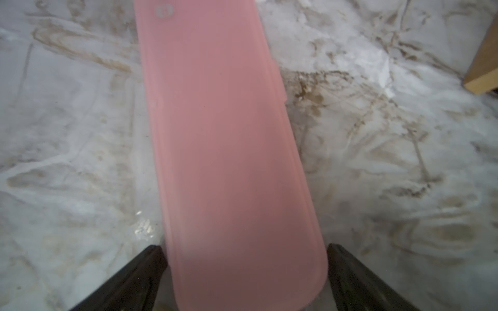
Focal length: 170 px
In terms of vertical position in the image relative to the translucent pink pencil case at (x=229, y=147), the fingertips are further down.
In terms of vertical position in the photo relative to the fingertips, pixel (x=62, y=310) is further down.
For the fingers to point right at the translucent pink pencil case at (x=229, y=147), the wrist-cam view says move up.
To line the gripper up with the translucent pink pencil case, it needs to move 1.1 cm to the left.
